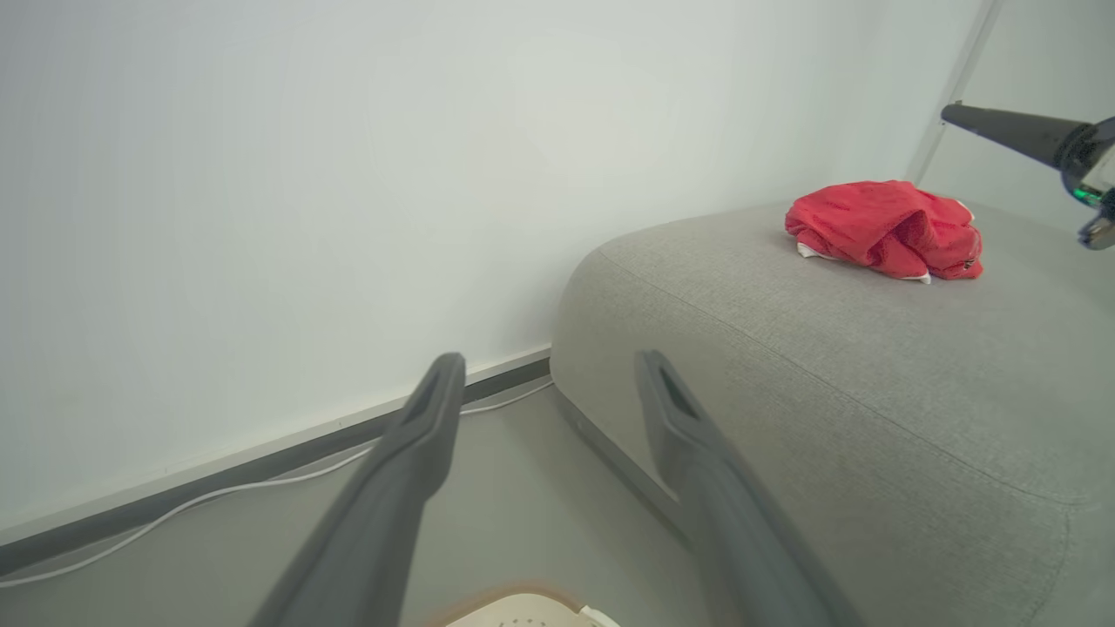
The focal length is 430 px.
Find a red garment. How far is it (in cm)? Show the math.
Pixel: (888, 227)
Edges: (883, 182), (883, 273)
Apparent size = 273 - 182 = 91 px
Physical size ~ 9.8 cm
Distance from the camera = focal length * physical size / apparent size = 430 * 9.8 / 91 = 46.3 cm
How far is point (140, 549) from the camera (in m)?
0.488
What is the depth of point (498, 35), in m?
0.494
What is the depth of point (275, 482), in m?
0.585
